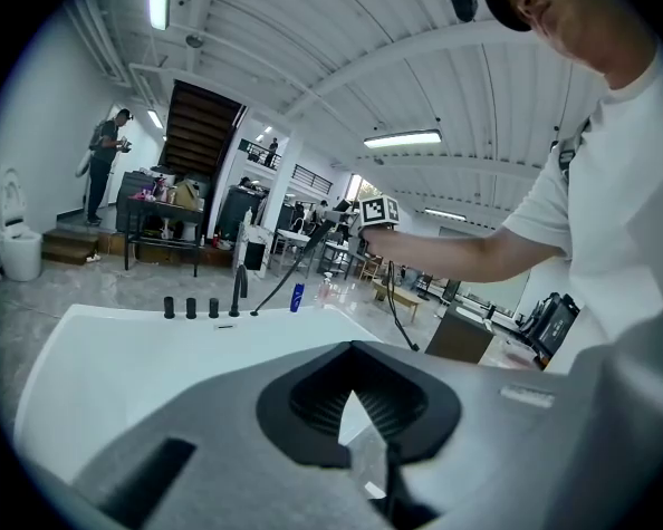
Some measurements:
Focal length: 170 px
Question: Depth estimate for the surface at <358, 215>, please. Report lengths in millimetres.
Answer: approximately 397 mm

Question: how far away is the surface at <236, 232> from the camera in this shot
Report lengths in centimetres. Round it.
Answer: approximately 274 cm

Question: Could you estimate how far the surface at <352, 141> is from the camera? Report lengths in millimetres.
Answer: approximately 2871 mm

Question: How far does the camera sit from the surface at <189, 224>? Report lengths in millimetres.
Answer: approximately 2237 mm

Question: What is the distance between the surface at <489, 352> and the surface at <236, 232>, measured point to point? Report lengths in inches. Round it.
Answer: approximately 208 in

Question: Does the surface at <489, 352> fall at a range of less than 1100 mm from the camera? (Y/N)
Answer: N

